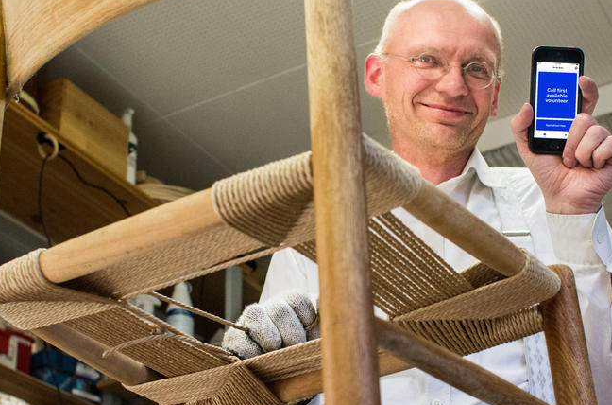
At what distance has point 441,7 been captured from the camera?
1.54 metres

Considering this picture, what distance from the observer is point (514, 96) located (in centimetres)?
345

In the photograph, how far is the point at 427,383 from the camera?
1.21m

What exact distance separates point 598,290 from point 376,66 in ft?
2.75

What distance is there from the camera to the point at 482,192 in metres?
1.44

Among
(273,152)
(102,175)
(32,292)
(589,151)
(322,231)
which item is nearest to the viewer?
(322,231)

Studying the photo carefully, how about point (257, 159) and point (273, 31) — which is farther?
point (257, 159)

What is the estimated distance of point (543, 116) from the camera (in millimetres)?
1064

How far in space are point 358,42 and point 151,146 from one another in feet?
2.91

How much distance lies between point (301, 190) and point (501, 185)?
2.74 feet

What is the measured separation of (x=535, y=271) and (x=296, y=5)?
2.32 metres

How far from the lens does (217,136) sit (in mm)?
3528

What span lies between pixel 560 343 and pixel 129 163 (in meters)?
2.45

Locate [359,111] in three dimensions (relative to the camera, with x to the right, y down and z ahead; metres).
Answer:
(0.04, -0.06, 0.63)

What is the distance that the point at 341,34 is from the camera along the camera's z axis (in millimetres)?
657

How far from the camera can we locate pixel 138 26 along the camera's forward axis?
304 cm

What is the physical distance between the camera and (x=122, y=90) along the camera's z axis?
10.8 ft

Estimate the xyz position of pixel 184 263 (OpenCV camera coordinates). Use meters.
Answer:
(-0.09, 0.05, 0.71)

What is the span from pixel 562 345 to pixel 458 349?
10cm

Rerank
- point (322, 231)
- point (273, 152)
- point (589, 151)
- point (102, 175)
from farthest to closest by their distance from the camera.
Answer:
point (273, 152)
point (102, 175)
point (589, 151)
point (322, 231)

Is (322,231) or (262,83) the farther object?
(262,83)

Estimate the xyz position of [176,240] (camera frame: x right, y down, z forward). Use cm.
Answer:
(-9, 3, 67)

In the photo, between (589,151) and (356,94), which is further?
(589,151)
